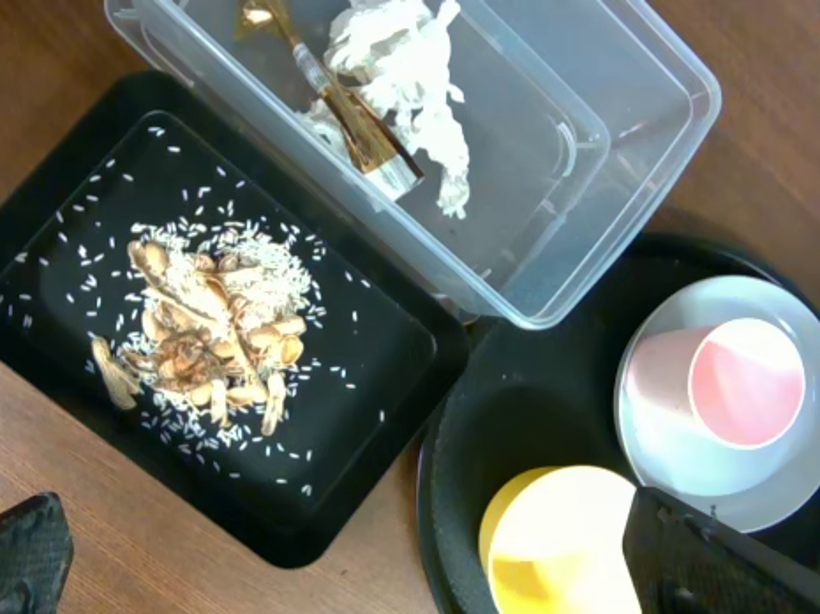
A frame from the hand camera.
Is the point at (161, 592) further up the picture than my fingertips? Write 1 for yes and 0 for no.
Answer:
0.
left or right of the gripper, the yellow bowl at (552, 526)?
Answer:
Measured against the claw, the yellow bowl at (552, 526) lies right.
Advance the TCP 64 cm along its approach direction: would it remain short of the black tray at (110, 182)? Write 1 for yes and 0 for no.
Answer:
0
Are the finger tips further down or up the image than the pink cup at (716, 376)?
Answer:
In the image, the finger tips appear further down.
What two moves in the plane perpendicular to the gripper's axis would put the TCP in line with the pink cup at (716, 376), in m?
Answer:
The sideways and vertical offset from the gripper's axis to the pink cup at (716, 376) is 0.214 m to the right and 0.105 m down.
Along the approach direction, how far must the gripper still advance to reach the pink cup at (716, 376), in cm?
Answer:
Ignoring sideways offset, the pink cup at (716, 376) is ahead of the fingertips along the tool axis by 21.5 cm.
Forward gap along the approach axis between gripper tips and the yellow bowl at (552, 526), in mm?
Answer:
Ignoring sideways offset, the yellow bowl at (552, 526) is ahead of the fingertips along the tool axis by 229 mm.
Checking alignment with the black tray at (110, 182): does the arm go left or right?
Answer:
In this image, the black tray at (110, 182) sits on the gripper's left.
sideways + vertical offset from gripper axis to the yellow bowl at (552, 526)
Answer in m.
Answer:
In the tool frame, pointing the fingers straight at the yellow bowl at (552, 526) calls for a shift of 0.142 m to the right and 0.238 m down.
